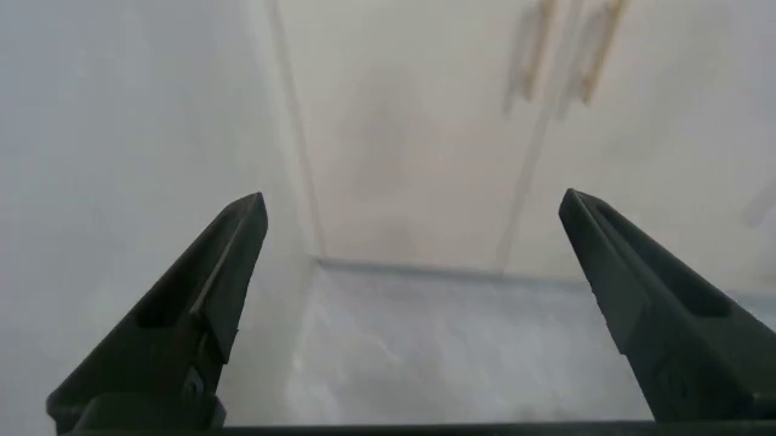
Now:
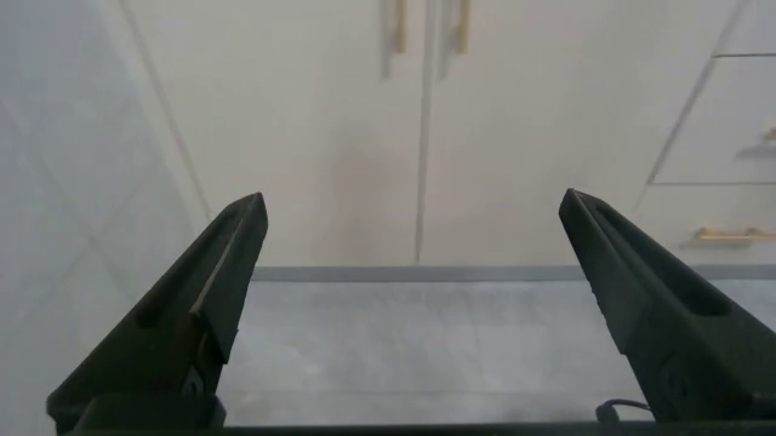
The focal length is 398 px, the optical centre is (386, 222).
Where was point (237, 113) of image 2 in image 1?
[359, 136]
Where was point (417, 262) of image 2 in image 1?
[500, 267]
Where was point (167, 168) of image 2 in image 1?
[288, 178]
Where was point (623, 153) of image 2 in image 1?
[727, 188]
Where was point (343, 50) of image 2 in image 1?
[471, 88]
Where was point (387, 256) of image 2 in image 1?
[472, 259]
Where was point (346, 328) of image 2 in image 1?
[427, 320]
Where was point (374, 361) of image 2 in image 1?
[453, 353]
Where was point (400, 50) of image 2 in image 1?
[526, 91]
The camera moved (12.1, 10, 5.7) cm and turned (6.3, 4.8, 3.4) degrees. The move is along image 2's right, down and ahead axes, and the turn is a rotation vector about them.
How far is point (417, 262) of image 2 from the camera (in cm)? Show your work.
Match in image 1: (500, 267)
Lens distortion: small
Without the rotation = (500, 267) rotated by (-6.3, -4.8, -3.4) degrees = (470, 305)
Shift in x = 470 - 417 = 53 px
Pixels from centre = 470 - 386 = 84 px
Depth = (focal length · move right - pixels from centre · move ahead) / shift = (398 · 12.1 - 84 · 5.7) / 53 = (4815.8 - 478.8) / 53 = 4337 / 53 = 81.8 cm
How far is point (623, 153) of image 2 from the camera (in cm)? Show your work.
Match in image 1: (727, 188)
Lens distortion: small
Without the rotation = (727, 188) rotated by (-6.3, -4.8, -3.4) degrees = (670, 215)
Shift in y = 215 - 153 = 62 px
Pixels from centre = 215 - 222 = -7 px
Depth = (focal length · move down - pixels from centre · move ahead) / shift = (398 · 10 - (-7) · 5.7) / 62 = (3980 - (-39.9)) / 62 = 4019.9 / 62 = 64.8 cm
